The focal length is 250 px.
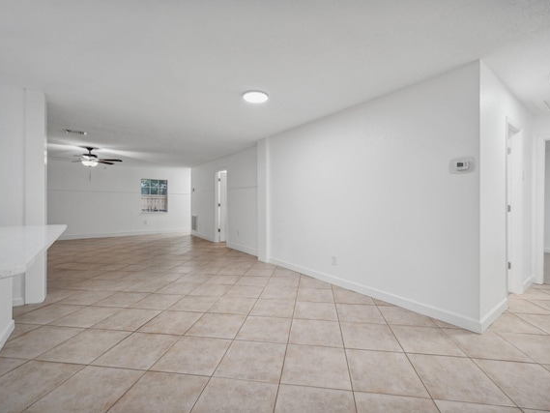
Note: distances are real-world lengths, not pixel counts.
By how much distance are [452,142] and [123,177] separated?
981 centimetres

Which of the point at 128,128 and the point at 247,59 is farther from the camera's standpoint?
the point at 128,128

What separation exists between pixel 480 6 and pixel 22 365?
3938 millimetres

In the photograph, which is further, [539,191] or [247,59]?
[539,191]

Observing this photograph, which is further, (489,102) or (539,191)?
(539,191)

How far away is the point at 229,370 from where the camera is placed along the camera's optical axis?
173 cm

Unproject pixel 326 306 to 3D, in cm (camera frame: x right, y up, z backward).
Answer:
(59, -113, -280)

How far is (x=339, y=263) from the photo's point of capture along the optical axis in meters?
3.42

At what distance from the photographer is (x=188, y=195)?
10.4 m

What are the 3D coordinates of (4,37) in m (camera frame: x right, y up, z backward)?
(-2.05, 1.29, -1.98)

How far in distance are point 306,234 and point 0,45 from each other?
12.3 ft

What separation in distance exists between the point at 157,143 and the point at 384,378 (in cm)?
564

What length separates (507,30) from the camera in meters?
1.72

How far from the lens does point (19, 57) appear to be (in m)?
2.27

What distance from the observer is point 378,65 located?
2.22 meters

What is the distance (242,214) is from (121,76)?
3.88m

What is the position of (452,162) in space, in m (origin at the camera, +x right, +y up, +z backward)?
(1.67, 0.42, -2.26)

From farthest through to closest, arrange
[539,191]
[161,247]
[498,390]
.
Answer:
[161,247] > [539,191] > [498,390]

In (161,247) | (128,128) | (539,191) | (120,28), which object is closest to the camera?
(120,28)

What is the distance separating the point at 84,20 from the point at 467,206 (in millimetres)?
3312

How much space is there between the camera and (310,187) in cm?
389

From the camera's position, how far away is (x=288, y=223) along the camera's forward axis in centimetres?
440

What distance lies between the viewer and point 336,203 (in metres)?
3.43
